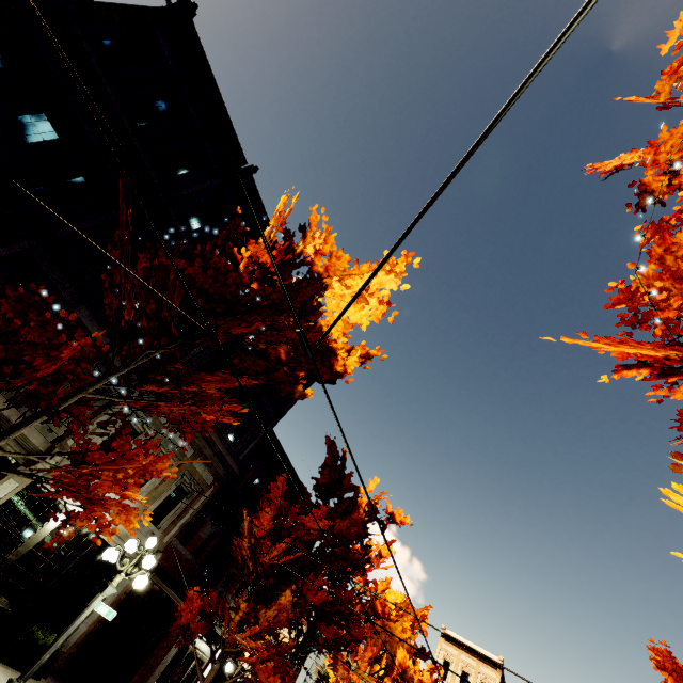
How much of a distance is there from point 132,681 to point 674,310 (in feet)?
61.9

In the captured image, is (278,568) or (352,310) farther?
(278,568)

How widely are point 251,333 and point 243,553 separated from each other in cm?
801

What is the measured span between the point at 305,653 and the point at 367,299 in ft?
52.3

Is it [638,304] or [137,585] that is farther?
[137,585]

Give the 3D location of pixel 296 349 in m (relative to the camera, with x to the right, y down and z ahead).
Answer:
(-1.11, 0.20, 8.37)

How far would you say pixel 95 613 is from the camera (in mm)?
10508

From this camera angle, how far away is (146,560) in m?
7.49

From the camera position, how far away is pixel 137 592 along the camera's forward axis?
12.0 m

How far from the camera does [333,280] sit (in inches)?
308

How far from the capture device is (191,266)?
285 inches

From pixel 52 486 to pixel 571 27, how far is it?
888cm

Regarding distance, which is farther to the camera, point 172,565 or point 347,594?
point 172,565

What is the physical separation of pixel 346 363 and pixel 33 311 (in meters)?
5.56

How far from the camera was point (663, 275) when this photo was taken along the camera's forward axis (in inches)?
229

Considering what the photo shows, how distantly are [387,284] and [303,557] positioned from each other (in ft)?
31.9

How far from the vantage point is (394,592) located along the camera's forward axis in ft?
66.8

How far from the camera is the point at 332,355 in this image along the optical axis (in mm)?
8031

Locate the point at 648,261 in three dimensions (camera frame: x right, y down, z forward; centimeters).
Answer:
(536, -139, 597)

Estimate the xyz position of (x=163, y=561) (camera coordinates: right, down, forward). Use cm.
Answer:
(-653, 810, 1255)

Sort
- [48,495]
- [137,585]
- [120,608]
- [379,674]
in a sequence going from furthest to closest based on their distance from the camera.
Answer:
[379,674] → [120,608] → [137,585] → [48,495]

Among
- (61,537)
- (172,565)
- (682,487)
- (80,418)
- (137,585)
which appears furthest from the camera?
(172,565)

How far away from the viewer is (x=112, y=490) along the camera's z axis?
6.57 metres
